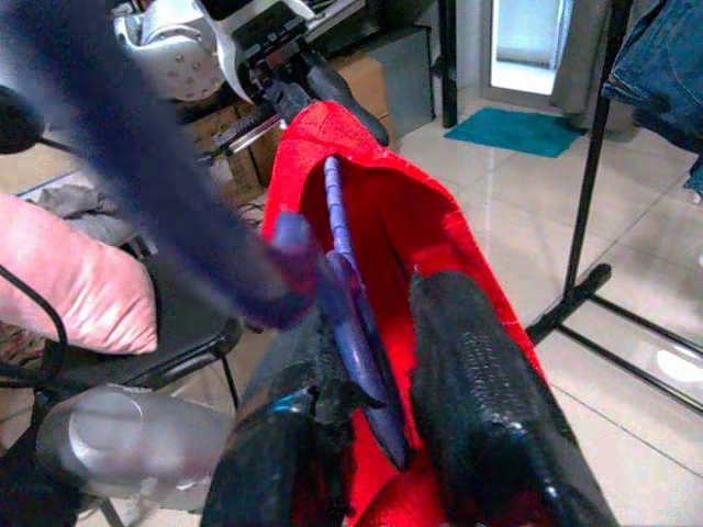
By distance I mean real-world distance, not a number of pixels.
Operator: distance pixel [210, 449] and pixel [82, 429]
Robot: 10.8 cm
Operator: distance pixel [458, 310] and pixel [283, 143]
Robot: 10.1 cm
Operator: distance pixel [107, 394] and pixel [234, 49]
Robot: 27.0 cm
